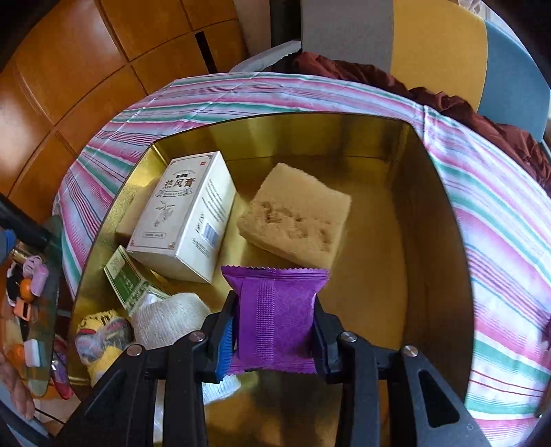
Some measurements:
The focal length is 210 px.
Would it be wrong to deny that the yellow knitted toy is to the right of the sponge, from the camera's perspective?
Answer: No
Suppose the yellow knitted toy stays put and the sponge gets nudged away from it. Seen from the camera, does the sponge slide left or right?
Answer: Right
